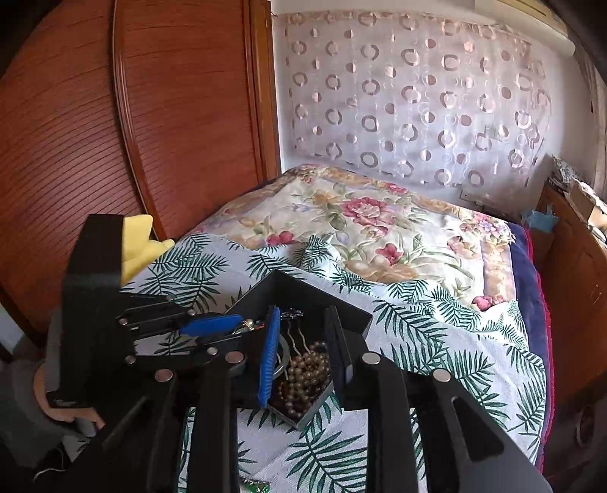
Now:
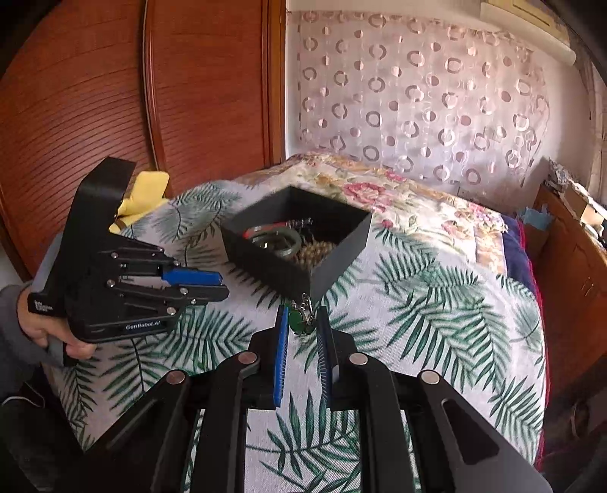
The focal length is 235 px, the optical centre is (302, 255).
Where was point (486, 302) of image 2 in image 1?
[491, 390]
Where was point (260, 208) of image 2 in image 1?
[241, 308]
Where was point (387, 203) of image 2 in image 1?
[389, 222]
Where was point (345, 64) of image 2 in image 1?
[336, 67]
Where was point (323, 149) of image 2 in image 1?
[319, 158]
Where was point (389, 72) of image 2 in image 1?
[383, 73]
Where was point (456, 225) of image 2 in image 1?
[462, 241]
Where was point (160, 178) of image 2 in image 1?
[144, 223]
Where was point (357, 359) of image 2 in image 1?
on the gripper
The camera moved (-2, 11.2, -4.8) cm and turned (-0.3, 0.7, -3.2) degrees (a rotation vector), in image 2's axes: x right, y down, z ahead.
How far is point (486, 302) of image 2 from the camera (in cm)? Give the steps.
In image 1: (491, 390)
Lens distortion: too large to triangulate
Depth ≈ 22.4 cm
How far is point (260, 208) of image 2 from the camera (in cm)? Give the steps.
In image 1: (241, 308)
Lens distortion: small
Corrected for the turn = (241, 308) rotated by (0.3, -0.7, 3.2) degrees = (235, 303)
Disparity in y = 303 − 208 = 95 px
Pixels from centre = 303 − 255 = 48 px
Depth = (focal length × move down − pixels from centre × move ahead) ÷ disparity = (235 × 11.2 − 48 × (-4.8)) ÷ 95 = (2632 − (-230.4)) ÷ 95 = 2862.4 ÷ 95 = 30.1 cm
